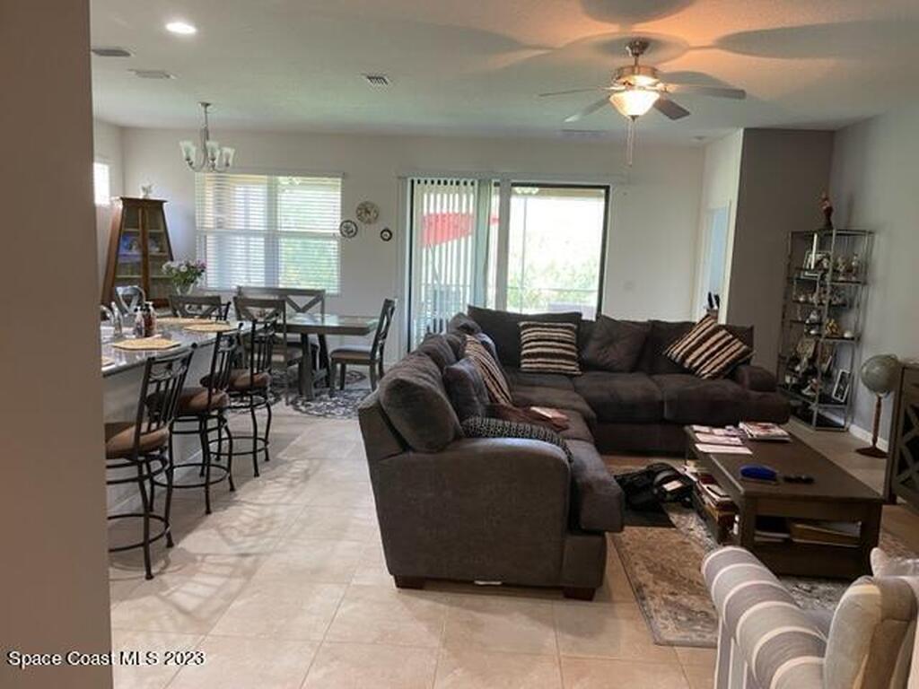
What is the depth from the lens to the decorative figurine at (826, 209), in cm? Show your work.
Edges: (824, 192), (829, 229)
Physical size parallel to the image plane ≈ 34.1 cm
Size in the image = √((829 − 824)² + (229 − 192)²) = 37 px
Focal length ≈ 690 px
Distance from the camera = focal length × physical size / size in the image = 690 × 34.1 / 37 = 635.9 cm
